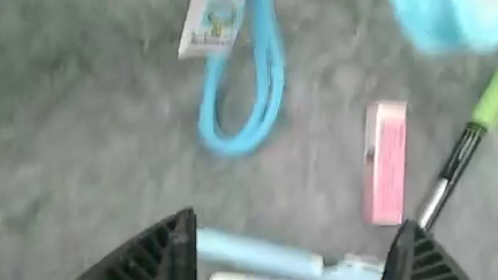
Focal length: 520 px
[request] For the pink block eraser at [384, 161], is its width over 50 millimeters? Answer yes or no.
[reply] no
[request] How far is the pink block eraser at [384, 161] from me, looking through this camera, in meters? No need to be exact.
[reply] It's 0.26 meters away.
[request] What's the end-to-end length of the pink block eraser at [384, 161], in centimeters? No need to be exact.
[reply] It comes to about 6 centimeters.
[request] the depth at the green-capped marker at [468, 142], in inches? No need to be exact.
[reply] Its depth is about 11 inches.
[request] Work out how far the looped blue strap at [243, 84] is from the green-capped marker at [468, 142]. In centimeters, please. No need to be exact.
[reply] About 13 centimeters, straight-line.
